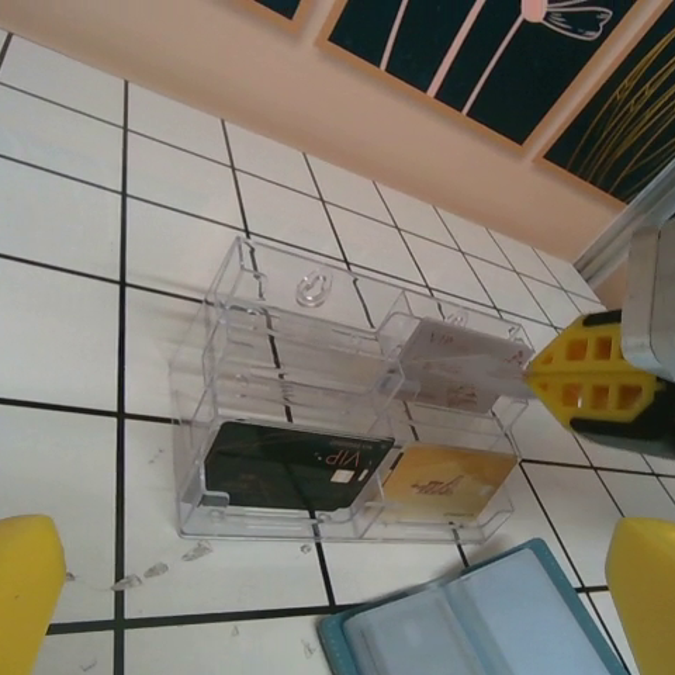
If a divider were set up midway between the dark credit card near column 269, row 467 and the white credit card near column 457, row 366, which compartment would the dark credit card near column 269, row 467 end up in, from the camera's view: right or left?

Left

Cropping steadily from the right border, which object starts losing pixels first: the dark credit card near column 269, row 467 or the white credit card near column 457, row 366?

The white credit card

